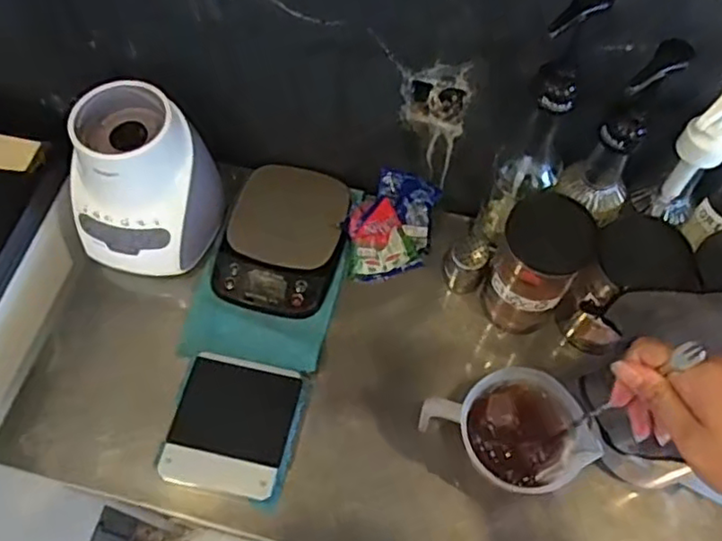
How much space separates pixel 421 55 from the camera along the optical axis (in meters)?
0.665

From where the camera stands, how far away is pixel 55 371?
782 mm

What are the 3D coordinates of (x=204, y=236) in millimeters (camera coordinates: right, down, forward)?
(-196, -43, 813)

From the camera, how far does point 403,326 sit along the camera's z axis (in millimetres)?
816

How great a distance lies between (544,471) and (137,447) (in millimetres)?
498

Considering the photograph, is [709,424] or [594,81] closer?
[709,424]

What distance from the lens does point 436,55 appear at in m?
0.657

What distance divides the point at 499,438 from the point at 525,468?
1.38 inches

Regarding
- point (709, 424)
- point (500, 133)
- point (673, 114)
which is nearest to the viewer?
point (709, 424)

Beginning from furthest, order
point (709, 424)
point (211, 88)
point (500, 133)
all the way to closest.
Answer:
point (211, 88), point (500, 133), point (709, 424)

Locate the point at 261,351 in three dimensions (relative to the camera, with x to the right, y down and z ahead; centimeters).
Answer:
(-11.9, 9.7, 77.5)

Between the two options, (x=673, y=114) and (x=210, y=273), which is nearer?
(x=673, y=114)

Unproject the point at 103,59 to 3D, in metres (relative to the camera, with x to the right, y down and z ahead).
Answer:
(-0.308, -0.253, 0.779)

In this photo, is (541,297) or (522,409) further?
(541,297)

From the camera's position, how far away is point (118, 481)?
758 mm

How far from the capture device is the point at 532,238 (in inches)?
25.64

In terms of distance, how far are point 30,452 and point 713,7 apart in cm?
80.4

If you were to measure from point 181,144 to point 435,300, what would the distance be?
36.6cm

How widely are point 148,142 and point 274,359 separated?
29.0 cm

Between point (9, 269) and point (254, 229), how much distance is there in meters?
0.304

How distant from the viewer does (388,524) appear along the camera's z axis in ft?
2.290

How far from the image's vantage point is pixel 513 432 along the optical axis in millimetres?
619

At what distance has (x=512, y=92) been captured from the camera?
66.2cm
